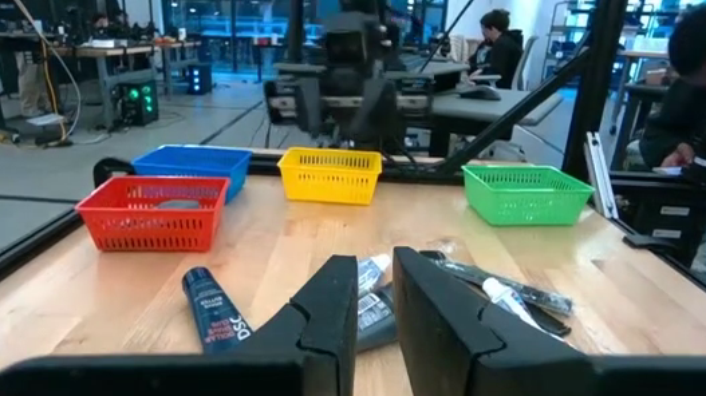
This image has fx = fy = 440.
camera depth of point [371, 201]: 26.5 in.
camera-to-point [190, 16] distance: 157.6 in.
line length point [177, 250] to point [95, 257]: 3.5 in.
distance point [584, 102] to point [347, 67]: 17.5 in.
sensor-to-point [347, 67] distance: 18.4 in.
farther from lens, point [584, 102] or point [177, 250]: Point [584, 102].
